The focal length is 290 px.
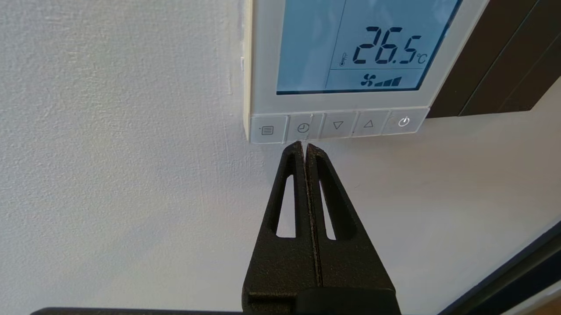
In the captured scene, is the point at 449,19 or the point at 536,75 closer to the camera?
the point at 449,19

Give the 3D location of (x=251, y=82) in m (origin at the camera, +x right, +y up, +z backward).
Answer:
(-0.011, 0.029, -0.104)

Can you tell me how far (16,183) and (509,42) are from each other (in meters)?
0.226

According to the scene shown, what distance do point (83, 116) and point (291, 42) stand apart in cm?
8.8

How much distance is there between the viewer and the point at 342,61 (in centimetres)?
10.7

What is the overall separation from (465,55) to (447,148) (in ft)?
0.269

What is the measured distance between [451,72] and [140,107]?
0.451 ft

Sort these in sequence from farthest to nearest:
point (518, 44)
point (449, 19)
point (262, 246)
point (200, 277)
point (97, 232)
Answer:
point (200, 277) → point (97, 232) → point (518, 44) → point (449, 19) → point (262, 246)

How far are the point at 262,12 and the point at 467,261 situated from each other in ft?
1.373

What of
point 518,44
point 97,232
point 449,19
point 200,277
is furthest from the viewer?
point 200,277

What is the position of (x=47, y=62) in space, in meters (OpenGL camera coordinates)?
(-0.080, 0.034, -0.097)

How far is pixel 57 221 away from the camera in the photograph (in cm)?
14.5

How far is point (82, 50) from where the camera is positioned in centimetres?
9.8

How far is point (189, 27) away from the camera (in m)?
0.101

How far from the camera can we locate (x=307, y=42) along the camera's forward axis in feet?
0.323

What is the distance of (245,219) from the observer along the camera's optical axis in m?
0.188

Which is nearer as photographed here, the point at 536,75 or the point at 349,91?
the point at 349,91

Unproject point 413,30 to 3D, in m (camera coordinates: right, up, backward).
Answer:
(0.050, 0.049, -0.105)

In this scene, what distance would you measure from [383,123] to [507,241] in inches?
13.80

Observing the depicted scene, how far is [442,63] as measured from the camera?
0.384ft

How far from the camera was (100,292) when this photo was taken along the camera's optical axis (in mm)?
197

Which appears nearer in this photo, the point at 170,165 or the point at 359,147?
the point at 170,165

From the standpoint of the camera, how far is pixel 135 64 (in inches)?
4.14
